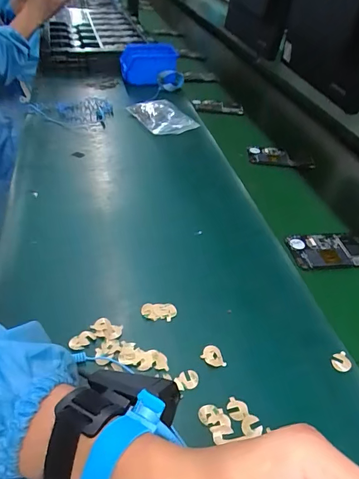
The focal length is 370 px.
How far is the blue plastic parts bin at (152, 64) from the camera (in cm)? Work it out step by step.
Edges: (119, 63), (176, 63)
Real span ≈ 14.2 cm
Span in pixels = 176 - 119 = 57 px
Depth = focal length * real span / span in pixels = 370 * 14.2 / 57 = 92.2 cm
